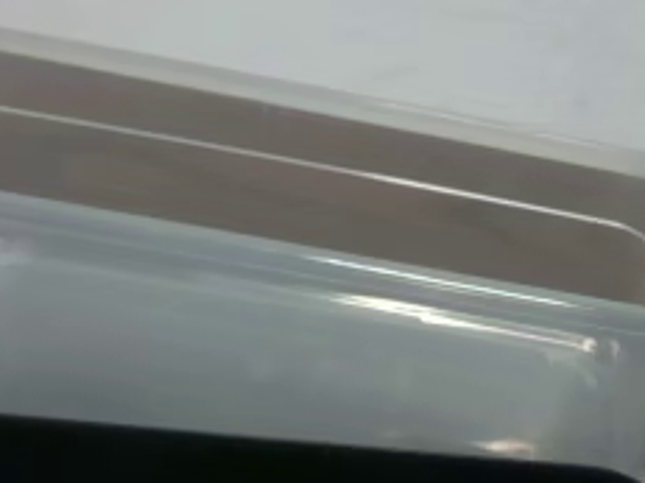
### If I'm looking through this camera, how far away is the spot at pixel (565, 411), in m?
0.295 m

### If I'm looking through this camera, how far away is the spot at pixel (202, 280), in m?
0.289 m

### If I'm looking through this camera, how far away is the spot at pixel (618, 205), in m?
0.368 m

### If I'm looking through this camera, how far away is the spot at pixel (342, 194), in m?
0.401 m

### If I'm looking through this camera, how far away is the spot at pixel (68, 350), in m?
0.320 m

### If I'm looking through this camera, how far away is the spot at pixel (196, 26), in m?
0.617 m

